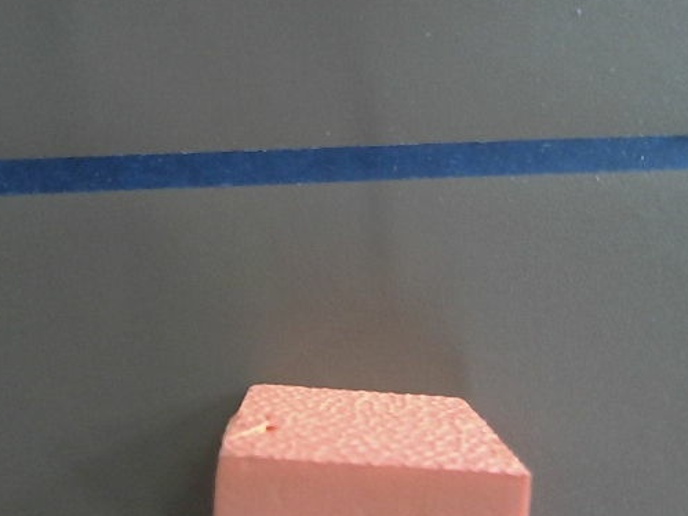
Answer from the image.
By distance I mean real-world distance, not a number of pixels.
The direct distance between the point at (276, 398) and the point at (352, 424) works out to 0.028m.
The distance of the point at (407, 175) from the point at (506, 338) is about 0.053m.
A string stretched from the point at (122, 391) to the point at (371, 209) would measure 0.085m.
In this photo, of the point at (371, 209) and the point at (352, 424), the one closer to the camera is the point at (352, 424).
